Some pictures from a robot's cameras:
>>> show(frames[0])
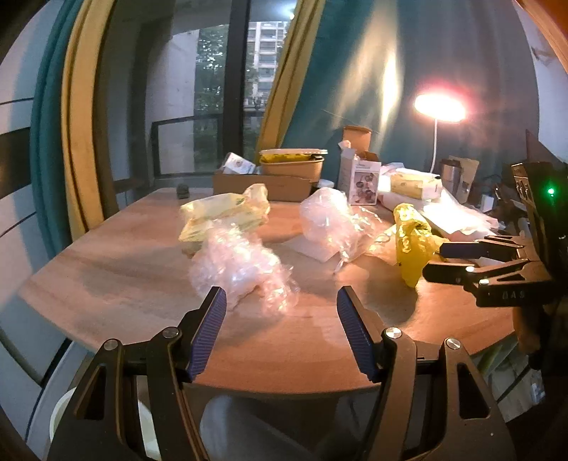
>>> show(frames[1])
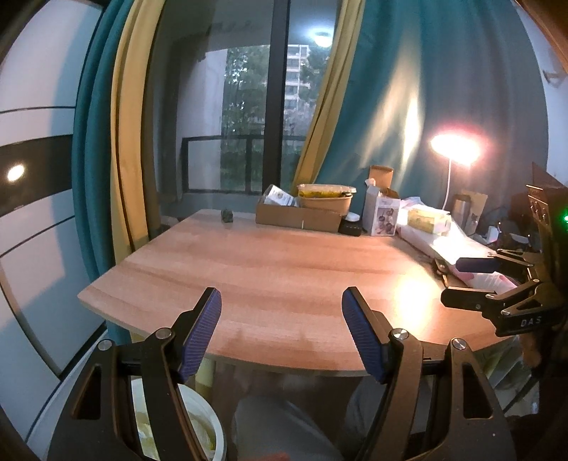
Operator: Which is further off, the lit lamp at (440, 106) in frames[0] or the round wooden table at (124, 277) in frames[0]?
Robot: the lit lamp
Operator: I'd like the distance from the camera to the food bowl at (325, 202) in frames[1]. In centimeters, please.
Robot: approximately 62.1 centimetres
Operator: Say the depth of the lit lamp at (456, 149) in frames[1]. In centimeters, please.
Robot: approximately 53.5 centimetres
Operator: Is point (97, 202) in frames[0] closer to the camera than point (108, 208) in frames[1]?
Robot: yes
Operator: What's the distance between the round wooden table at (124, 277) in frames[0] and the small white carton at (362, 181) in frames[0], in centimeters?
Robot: approximately 56.3 centimetres
